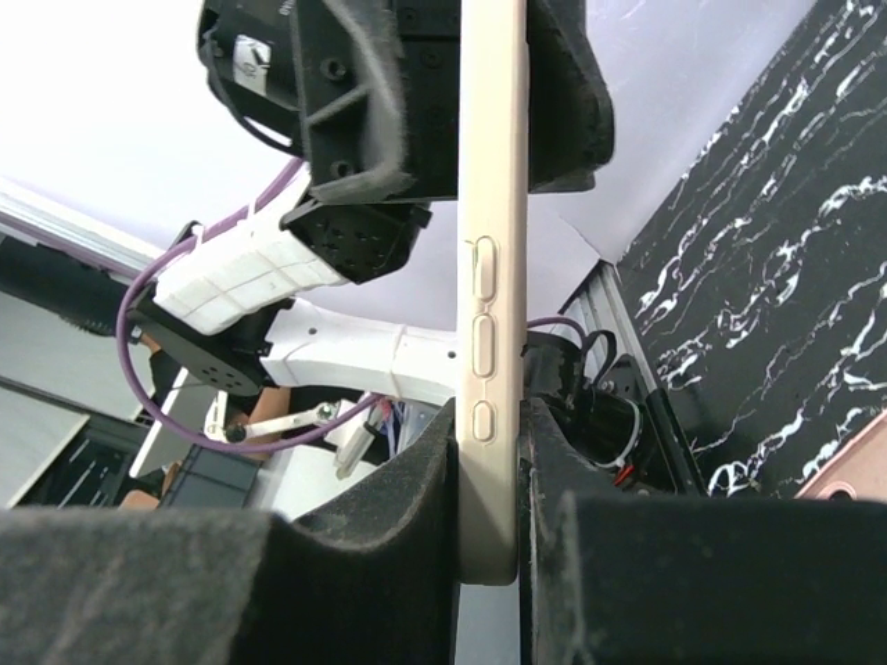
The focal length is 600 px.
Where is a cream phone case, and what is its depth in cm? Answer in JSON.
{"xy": [492, 68], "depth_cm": 11.1}
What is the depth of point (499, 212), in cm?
11.1
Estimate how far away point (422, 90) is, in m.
0.19
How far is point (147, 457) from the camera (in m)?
0.88
